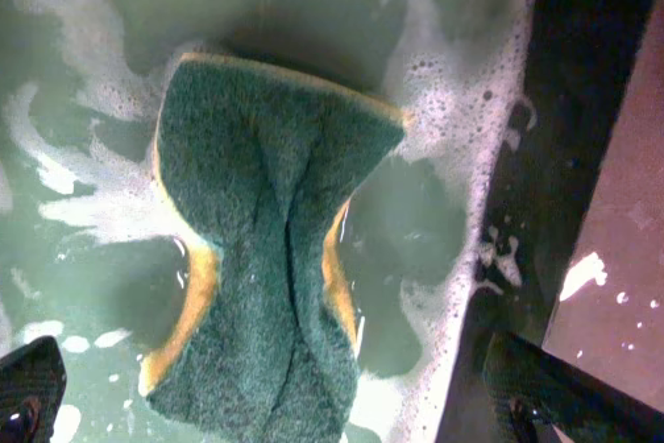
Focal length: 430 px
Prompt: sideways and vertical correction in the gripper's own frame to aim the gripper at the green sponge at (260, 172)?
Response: left 0.4 centimeters, then up 3.2 centimeters

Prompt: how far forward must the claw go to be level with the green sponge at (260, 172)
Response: 3.3 centimeters

